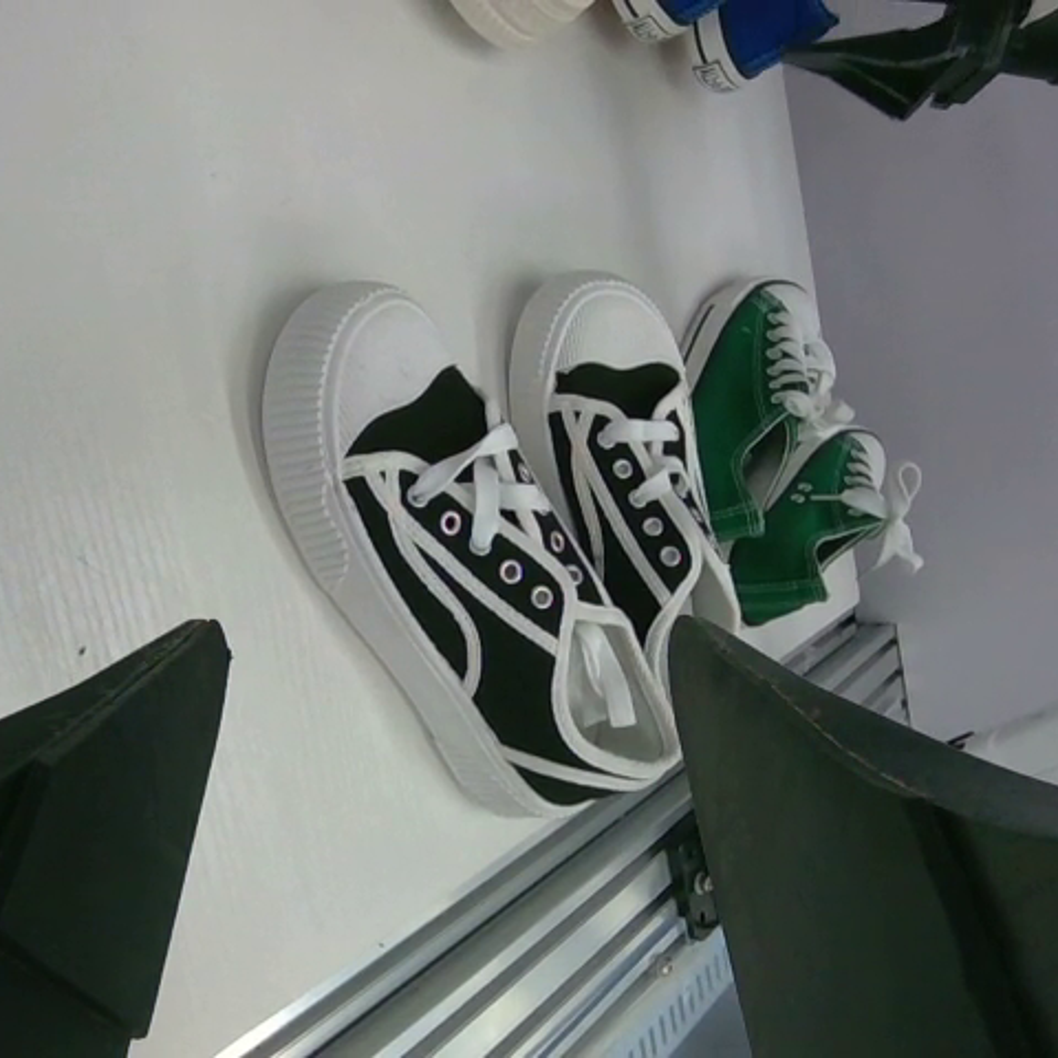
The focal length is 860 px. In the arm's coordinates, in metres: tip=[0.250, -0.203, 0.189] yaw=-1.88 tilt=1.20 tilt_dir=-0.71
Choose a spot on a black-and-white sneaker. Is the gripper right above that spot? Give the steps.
Black-and-white sneaker: pixel (419, 519)
Going straight down, the gripper lands at: (64, 652)
Error right in the picture ≈ 0.109 m
Error up in the picture ≈ 0.051 m
Picture right, in the arm's axes = (cos(yaw), sin(yaw)) = (cos(-1.88), sin(-1.88)) = (-0.304, -0.953)
Picture up, in the arm's axes = (-sin(yaw), cos(yaw)) = (0.953, -0.304)
Move = error right · picture right + error up · picture up = 0.109 · (-0.304, -0.953) + 0.051 · (0.953, -0.304) = (0.015, -0.119) m
Target = tip + move = (0.250, -0.203) + (0.015, -0.119) = (0.265, -0.322) m
Distance to move = √(0.015² + (-0.119)²) = 0.120 m
Lined up (within 0.02 m)? 0.120 ≥ 0.02, so no
